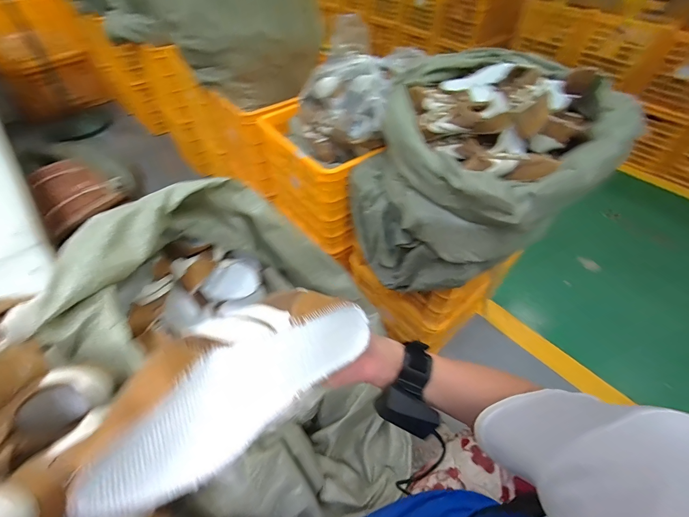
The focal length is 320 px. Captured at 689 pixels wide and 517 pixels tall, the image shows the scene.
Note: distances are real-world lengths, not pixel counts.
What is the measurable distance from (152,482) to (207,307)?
525 mm

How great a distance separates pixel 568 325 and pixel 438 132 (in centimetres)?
84.9

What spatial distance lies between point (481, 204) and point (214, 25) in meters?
1.094

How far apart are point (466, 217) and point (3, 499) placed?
2.312ft

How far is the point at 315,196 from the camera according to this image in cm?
102.8

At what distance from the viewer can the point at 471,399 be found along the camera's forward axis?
0.362 meters

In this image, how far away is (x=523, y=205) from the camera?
595mm

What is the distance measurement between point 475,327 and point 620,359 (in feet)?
1.543

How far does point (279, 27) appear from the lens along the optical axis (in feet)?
3.530

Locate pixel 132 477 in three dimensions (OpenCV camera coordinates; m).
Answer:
(-0.137, 0.141, 0.205)

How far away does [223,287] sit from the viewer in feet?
2.164

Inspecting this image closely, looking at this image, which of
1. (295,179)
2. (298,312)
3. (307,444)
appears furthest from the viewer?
(295,179)

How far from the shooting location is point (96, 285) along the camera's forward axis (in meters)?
0.476

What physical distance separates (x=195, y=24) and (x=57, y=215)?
0.773 meters

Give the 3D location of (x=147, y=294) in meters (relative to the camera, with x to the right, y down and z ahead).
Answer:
(-0.381, 0.070, 0.614)

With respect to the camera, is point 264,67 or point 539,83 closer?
point 539,83

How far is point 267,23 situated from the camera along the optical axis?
1069 mm

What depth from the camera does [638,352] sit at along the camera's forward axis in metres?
1.004

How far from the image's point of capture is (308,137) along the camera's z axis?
1.004 meters

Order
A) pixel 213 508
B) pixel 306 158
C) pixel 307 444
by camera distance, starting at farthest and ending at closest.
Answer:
pixel 306 158 → pixel 307 444 → pixel 213 508

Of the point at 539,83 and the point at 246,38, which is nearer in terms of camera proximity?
the point at 539,83

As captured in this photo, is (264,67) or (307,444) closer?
(307,444)

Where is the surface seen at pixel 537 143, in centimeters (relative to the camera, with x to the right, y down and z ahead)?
(48.0, -28.5, 79.0)
